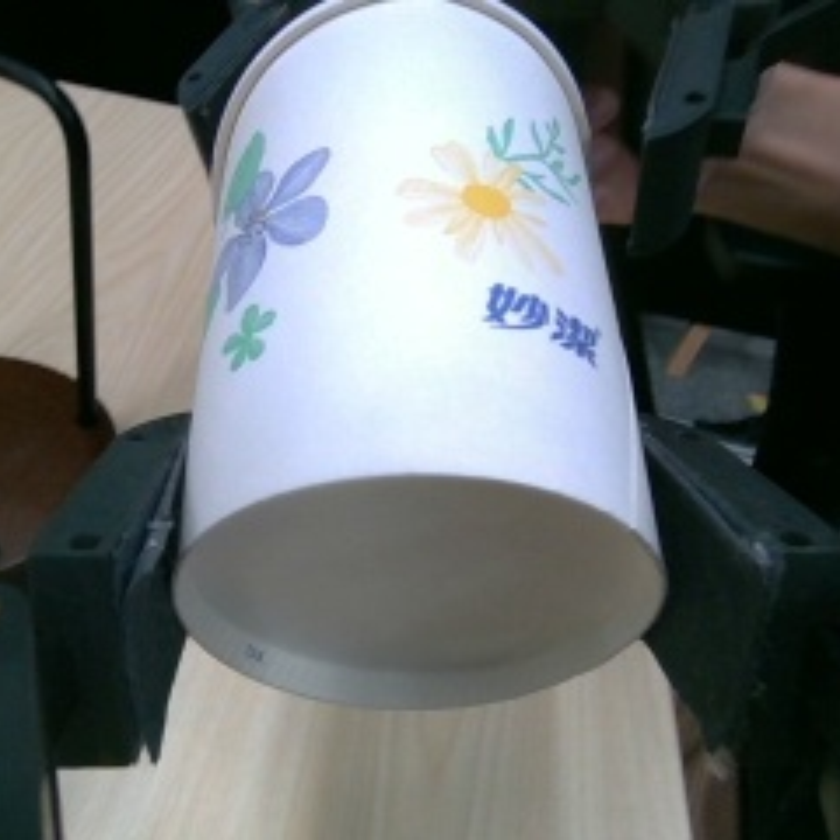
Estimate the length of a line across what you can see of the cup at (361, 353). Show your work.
Real span ≈ 4.3 cm
Endpoints: (204, 353), (621, 353)
Span in the image = 621 − 204 = 417 px
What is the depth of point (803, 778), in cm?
6.7
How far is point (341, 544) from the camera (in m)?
0.068
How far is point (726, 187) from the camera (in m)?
0.285
